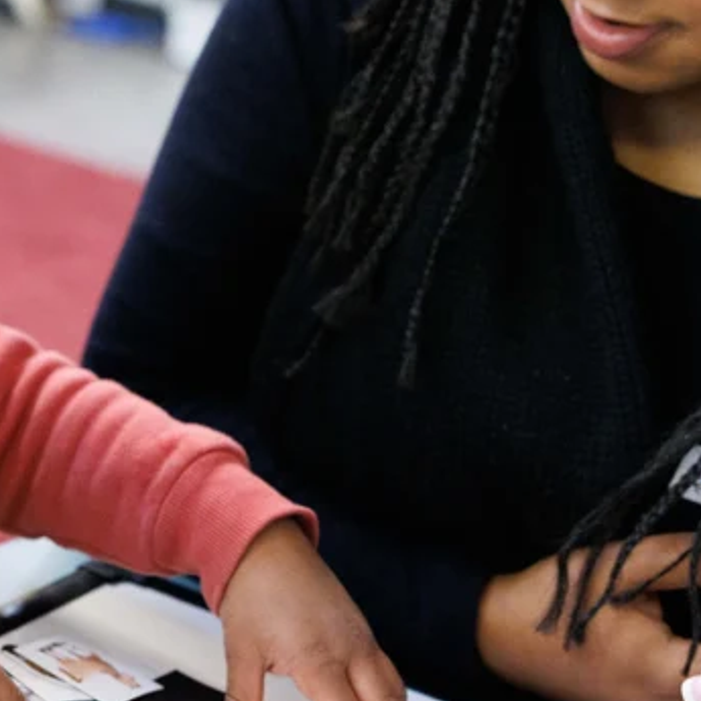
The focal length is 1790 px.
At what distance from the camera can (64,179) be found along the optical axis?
3636 mm

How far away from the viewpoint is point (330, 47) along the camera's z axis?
1.08m

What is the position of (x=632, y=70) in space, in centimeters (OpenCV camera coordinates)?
(15, -15, 94)

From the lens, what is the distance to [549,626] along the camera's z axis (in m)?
0.93

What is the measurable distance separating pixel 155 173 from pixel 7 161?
267 cm

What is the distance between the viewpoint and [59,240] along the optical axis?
10.5ft

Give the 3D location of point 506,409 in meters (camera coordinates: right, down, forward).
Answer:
(0.09, 0.03, 1.00)

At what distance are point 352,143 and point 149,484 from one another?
0.82 feet

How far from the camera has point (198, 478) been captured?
917 millimetres

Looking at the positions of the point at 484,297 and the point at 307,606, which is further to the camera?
the point at 484,297

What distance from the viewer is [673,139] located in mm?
1043

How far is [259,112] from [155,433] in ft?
0.77

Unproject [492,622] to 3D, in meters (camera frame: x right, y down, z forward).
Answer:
(0.07, 0.14, 0.94)

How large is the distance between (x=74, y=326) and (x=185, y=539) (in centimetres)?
192

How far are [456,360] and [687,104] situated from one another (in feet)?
0.67

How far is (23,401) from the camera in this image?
3.16 ft

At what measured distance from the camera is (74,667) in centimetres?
82

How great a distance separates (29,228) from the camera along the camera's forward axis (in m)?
3.24

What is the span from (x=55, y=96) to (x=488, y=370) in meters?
3.67
